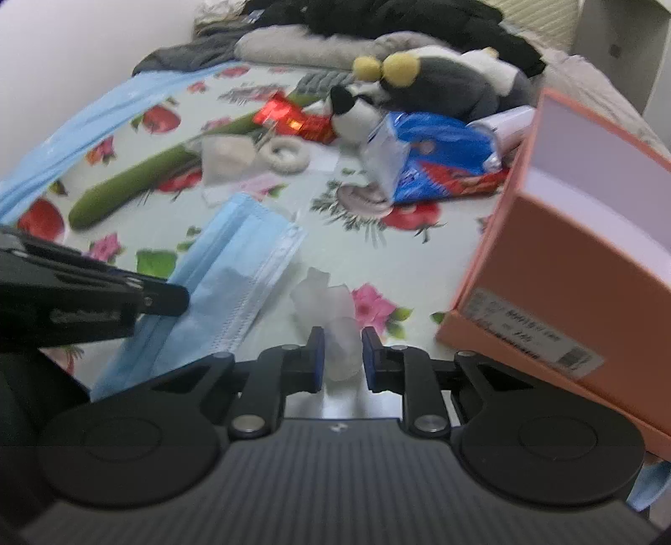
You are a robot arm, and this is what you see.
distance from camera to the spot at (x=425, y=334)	0.201m.
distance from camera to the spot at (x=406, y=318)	0.209m.
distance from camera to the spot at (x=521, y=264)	0.126m.
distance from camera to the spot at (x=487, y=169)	0.311m.
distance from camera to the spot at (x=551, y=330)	0.134m.
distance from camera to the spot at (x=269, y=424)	0.061m.
